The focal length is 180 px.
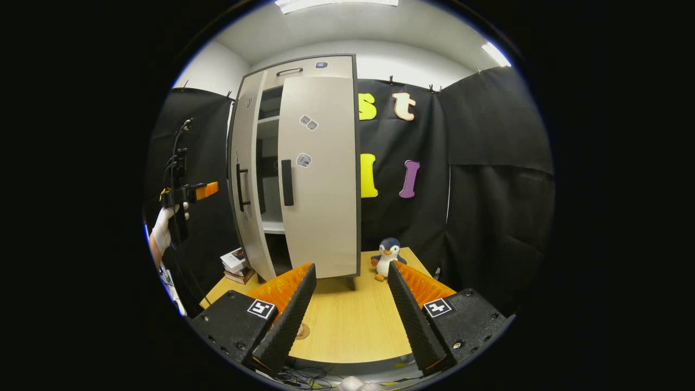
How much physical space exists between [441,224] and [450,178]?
0.423 metres

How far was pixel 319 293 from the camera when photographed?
0.646 m

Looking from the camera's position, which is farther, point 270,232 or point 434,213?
point 434,213

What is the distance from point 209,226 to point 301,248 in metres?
1.064

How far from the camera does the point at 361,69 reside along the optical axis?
942 millimetres

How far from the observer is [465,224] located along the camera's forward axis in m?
1.059

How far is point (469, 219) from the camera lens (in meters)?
1.028

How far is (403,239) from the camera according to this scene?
47.64 inches

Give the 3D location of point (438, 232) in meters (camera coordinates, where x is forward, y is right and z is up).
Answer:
(1.247, 0.737, -0.310)

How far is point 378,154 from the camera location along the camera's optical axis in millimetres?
1030

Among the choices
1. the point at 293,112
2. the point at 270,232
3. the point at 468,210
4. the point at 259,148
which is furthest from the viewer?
the point at 468,210

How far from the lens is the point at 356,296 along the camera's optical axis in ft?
2.050

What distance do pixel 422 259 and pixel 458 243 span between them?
0.347 m

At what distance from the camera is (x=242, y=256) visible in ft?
2.475

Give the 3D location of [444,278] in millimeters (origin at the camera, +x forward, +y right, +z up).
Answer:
(1204, 859, -807)

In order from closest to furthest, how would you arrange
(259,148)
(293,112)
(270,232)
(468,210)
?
(293,112) → (270,232) → (259,148) → (468,210)

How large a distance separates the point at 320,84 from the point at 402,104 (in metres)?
0.823

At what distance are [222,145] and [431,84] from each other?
191.5 cm

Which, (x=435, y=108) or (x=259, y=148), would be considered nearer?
(x=259, y=148)

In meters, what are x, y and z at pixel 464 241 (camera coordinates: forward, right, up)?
(1.061, 0.891, -0.371)

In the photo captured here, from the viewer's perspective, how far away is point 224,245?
1149 mm

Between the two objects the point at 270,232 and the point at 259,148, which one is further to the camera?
the point at 259,148

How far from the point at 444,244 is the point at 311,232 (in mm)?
1221
